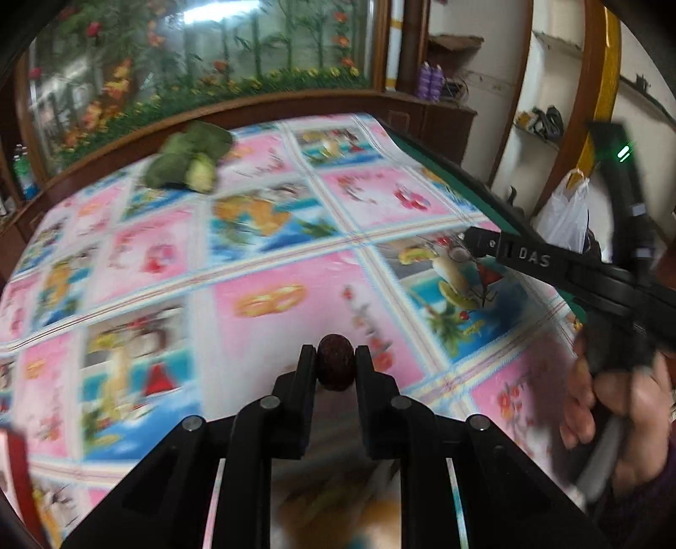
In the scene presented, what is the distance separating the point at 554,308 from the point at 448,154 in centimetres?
142.4

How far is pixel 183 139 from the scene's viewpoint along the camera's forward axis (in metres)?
0.265

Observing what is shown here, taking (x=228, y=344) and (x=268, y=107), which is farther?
(x=268, y=107)

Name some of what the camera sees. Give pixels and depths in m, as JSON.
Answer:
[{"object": "printed tablecloth", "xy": [261, 270], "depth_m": 0.206}, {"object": "dark red date", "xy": [334, 361], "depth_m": 0.112}]

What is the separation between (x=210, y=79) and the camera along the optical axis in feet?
2.505

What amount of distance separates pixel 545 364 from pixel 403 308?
0.439 ft

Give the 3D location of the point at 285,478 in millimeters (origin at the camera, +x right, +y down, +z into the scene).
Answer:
(-27, 105, 111)

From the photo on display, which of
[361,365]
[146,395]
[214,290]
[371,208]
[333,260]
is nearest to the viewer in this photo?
[361,365]

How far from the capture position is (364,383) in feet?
0.295

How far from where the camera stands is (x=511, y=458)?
1.82 inches

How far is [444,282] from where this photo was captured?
207 millimetres

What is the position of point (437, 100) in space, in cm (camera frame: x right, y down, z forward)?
(52.4, -95.7, 102.0)

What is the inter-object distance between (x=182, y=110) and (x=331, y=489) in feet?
4.236

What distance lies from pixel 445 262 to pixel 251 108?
1.078m

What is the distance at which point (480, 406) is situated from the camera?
5.45 inches

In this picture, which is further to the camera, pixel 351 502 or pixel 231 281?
pixel 231 281

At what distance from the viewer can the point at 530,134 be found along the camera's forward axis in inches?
29.54

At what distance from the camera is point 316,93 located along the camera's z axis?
0.934 metres
